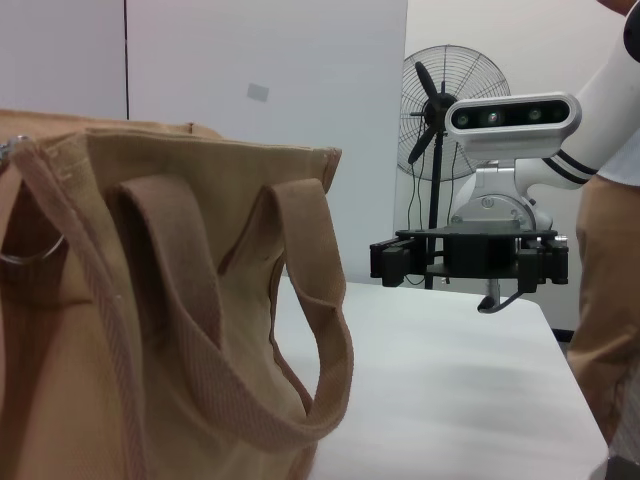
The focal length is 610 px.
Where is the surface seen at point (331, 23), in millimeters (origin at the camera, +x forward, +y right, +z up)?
(906, 27, 325)

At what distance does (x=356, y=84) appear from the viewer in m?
0.922

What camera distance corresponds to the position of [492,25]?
200.6 centimetres

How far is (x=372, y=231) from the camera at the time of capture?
96.8 cm

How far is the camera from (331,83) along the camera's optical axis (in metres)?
0.925

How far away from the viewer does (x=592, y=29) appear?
197.8cm

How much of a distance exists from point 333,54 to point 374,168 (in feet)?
0.596

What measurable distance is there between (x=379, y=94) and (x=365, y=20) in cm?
10.8

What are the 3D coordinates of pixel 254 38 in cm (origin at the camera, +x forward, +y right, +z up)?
(92.2, -8.9, 30.8)

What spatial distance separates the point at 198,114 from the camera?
955 millimetres

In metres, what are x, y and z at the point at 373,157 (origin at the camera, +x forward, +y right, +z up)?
(0.944, 0.093, 0.132)

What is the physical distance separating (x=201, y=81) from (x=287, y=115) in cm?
14.2

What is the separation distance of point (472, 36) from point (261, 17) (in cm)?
130.4

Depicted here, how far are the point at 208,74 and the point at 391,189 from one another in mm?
333

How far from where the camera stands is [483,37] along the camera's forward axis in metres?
2.017

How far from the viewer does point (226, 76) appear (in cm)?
93.8

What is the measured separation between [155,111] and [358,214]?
357 millimetres

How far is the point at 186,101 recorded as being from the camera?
0.952 m
